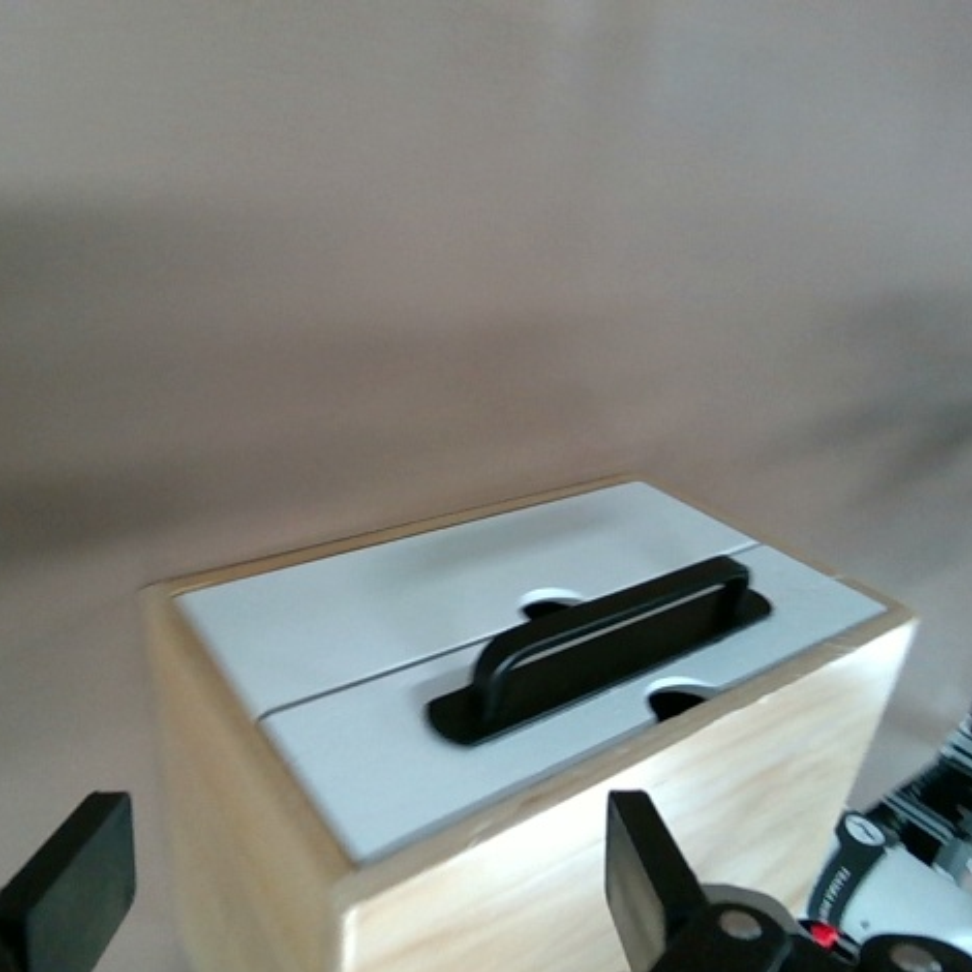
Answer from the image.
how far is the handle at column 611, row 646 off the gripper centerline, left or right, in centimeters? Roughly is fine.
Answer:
9cm right
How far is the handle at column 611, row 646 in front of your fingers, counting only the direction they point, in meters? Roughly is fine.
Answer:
0.18m
